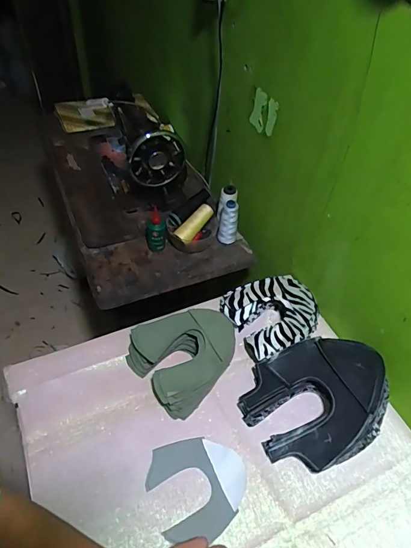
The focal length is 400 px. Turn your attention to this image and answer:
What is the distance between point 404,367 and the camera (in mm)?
672

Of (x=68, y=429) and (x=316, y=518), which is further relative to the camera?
(x=68, y=429)

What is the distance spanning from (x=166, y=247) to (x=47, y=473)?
53.5 cm

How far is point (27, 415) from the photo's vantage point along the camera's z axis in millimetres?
671

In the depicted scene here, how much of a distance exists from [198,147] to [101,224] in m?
0.45

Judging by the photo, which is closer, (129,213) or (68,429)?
(68,429)

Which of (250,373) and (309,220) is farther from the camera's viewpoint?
(309,220)

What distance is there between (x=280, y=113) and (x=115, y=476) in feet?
2.46

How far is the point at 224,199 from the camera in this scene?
3.191ft

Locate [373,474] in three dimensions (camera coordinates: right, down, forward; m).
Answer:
(0.272, 0.325, 0.638)

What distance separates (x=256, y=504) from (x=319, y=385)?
0.703ft

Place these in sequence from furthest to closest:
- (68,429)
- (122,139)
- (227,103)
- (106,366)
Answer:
(122,139), (227,103), (106,366), (68,429)

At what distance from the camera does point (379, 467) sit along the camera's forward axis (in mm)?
646

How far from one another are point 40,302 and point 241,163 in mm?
1218

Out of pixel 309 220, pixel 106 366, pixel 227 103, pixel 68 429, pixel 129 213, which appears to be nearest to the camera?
pixel 68 429

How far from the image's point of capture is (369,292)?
27.29 inches

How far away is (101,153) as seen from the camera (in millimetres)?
1210

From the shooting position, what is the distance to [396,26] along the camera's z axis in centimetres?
52.2

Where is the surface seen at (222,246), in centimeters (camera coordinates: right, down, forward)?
(4.3, -6.9, 100.1)

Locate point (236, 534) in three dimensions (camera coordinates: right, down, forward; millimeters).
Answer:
(44, 375, 568)

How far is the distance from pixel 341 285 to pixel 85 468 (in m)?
0.55

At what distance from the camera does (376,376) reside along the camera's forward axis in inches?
25.28

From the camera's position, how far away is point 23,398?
2.274 feet
